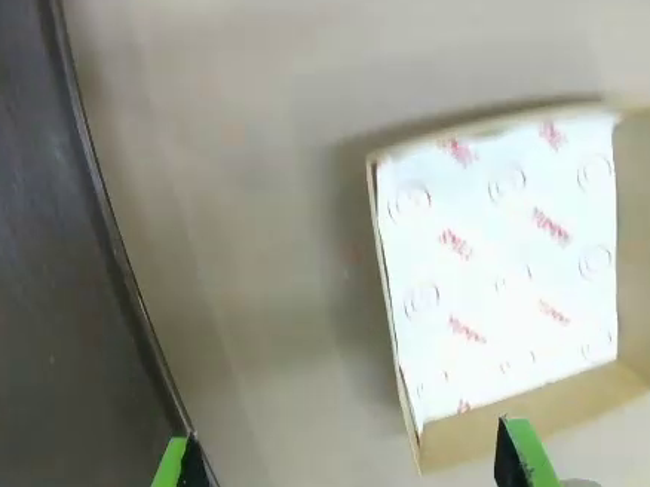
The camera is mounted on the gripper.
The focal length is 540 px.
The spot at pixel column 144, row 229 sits 20.5 cm from the camera.
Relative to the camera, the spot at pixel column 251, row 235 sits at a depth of 21.1 cm.
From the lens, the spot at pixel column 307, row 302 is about 22.3 cm away.
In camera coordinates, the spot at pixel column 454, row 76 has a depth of 20.2 cm.
